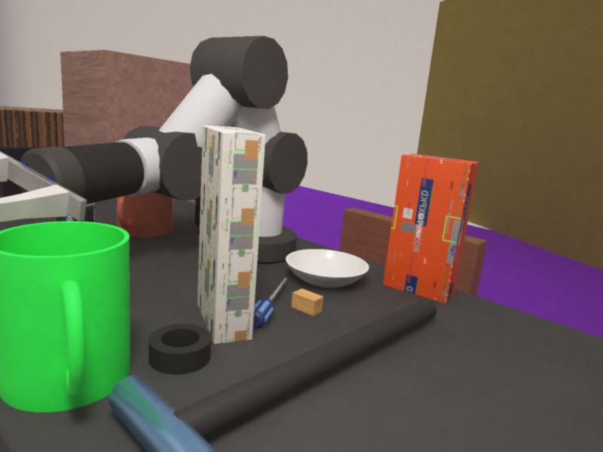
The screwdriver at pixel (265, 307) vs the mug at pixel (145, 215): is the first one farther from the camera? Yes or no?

no

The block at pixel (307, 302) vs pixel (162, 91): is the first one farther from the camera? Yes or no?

no

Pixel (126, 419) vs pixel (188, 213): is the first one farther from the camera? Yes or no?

no

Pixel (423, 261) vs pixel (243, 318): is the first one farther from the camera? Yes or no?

yes

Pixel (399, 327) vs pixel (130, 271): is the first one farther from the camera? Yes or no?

no

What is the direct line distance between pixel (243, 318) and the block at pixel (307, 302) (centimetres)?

approx. 9.4 cm

